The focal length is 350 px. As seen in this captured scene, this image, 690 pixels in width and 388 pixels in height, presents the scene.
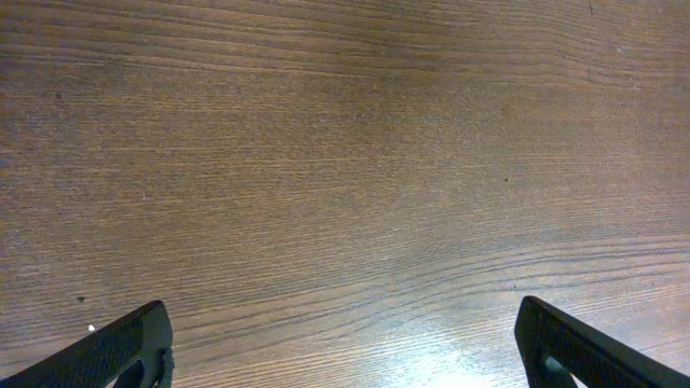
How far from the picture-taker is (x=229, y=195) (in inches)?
8.17

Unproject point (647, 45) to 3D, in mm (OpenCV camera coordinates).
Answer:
(267, -132, 308)

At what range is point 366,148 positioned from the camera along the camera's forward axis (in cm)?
23.2

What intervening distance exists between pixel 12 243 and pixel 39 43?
0.339 ft

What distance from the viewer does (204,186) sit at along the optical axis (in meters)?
0.20

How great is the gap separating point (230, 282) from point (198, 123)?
0.314ft

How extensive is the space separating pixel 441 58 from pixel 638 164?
0.701 feet

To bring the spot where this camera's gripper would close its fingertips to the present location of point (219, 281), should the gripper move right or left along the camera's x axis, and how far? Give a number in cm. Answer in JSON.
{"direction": "left", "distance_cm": 7.5}

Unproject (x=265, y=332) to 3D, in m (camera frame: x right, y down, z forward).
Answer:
(-0.050, 0.085, 0.216)

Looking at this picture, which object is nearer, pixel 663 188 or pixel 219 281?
pixel 219 281

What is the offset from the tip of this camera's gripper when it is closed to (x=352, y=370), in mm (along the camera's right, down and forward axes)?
(4, 84, 138)

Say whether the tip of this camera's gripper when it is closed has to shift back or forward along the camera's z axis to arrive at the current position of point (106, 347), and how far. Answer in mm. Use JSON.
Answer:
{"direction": "back", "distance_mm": 24}

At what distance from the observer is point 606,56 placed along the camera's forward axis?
0.964 feet

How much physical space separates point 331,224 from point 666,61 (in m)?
0.34

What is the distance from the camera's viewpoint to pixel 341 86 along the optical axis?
226mm

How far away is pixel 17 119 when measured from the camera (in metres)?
0.18

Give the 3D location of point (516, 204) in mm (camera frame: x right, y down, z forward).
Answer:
(131, 8, 270)

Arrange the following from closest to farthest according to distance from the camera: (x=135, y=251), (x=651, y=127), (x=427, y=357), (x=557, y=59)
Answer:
(x=135, y=251)
(x=427, y=357)
(x=557, y=59)
(x=651, y=127)

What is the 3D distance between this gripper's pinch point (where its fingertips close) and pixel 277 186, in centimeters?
13.3

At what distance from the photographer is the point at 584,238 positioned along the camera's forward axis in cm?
29.1

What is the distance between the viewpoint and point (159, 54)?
0.20m

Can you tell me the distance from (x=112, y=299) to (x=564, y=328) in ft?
0.70

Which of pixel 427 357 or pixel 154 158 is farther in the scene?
pixel 427 357

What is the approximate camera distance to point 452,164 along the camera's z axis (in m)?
0.25

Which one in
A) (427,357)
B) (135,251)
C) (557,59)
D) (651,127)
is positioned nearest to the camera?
(135,251)

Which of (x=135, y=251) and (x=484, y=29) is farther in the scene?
(x=484, y=29)

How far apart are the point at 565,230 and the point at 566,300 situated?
0.192 feet
